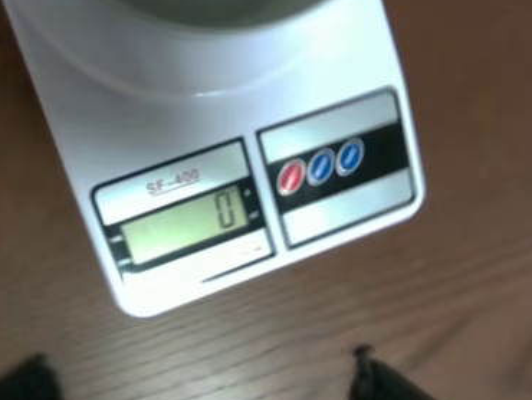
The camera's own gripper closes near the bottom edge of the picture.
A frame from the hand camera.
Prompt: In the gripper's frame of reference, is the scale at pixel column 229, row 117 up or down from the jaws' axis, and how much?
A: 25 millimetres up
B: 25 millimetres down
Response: A

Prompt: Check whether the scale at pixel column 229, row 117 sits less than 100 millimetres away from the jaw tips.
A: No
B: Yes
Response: A

